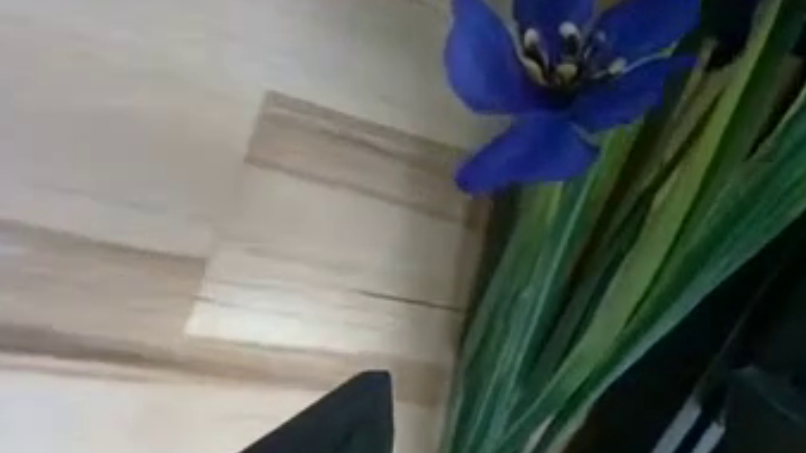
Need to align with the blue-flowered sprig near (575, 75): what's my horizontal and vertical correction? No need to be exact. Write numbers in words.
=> One millimetre left; forty-four millimetres up
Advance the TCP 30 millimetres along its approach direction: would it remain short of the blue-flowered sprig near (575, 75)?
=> No
